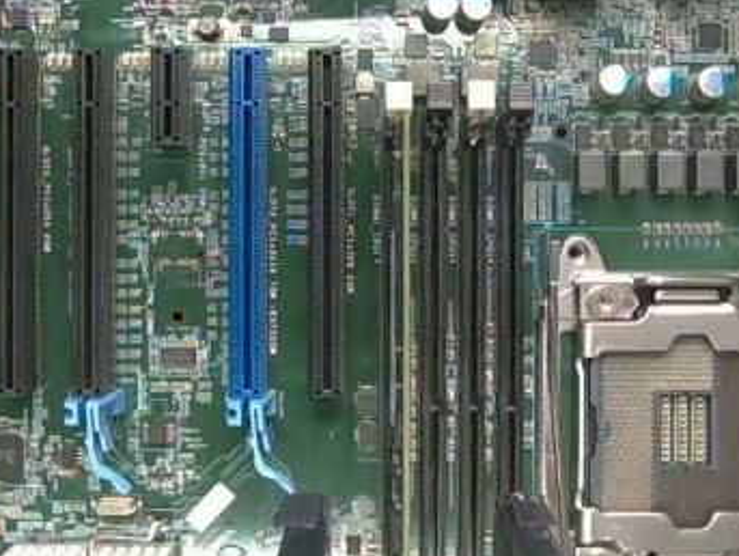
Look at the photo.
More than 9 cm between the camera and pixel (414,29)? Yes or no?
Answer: Yes.
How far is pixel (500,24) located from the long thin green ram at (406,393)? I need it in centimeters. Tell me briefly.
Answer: They're about 10.2 cm apart.
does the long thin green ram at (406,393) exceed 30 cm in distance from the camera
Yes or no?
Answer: No.
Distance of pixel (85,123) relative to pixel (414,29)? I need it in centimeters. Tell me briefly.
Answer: Approximately 9.1 cm.
